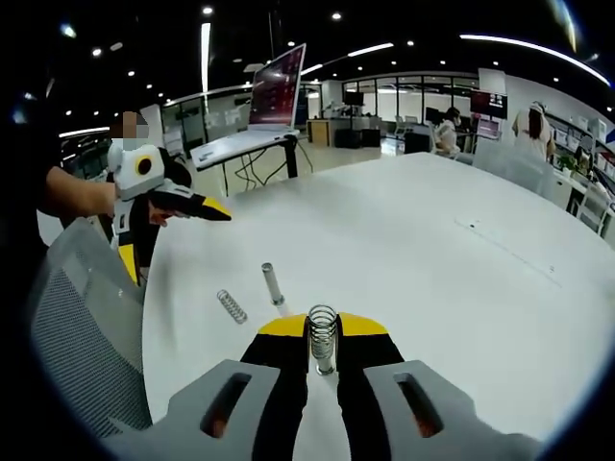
From the lens, the gripped spring at (323, 330) is about 11 centimetres away.
The direct distance between the gripped spring at (323, 330) and the point at (265, 128) works out to 59 centimetres.
The estimated depth of the point at (195, 134) from the camera is 450 centimetres.
